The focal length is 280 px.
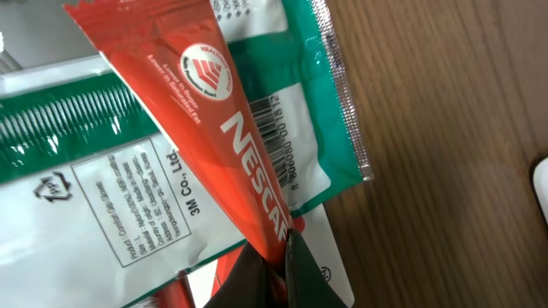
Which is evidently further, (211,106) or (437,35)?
(437,35)

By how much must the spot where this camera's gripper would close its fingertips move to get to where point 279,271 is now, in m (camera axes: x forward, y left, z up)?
(-0.016, -0.003, 0.001)

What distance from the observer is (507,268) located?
149mm

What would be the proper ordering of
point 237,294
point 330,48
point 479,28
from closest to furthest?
point 237,294 → point 330,48 → point 479,28

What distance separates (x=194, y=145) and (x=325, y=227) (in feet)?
0.278

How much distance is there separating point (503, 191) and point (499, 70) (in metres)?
0.074

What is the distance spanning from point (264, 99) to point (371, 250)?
0.297ft

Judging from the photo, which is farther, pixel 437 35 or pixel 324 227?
pixel 437 35

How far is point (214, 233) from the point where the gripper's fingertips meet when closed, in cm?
2.3

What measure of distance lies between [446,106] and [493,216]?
0.218ft

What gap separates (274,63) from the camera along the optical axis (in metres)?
0.108

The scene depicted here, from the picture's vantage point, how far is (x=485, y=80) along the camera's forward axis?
16.6 centimetres

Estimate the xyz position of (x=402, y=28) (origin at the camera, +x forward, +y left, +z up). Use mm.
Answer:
(161, -77, 72)

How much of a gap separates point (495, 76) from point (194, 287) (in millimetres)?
203

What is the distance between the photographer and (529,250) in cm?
15.3

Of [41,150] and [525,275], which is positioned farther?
[525,275]

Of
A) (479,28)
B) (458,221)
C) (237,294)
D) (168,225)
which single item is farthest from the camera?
(479,28)

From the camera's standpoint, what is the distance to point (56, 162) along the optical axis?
7.9cm

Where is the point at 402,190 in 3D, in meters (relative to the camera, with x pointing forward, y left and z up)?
(0.144, -0.068, -0.020)

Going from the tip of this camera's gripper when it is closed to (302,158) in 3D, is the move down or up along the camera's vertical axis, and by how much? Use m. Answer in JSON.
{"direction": "up", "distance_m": 0.032}

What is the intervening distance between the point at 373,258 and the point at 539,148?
0.417ft

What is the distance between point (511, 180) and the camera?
0.159m

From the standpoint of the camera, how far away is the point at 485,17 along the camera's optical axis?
0.175 m

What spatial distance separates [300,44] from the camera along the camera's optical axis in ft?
0.376

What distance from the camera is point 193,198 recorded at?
9.7 centimetres

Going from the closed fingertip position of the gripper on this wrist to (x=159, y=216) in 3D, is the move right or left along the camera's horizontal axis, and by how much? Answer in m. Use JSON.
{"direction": "left", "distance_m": 0.037}

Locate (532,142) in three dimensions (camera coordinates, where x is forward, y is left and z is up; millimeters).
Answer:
(165, -157, 6)
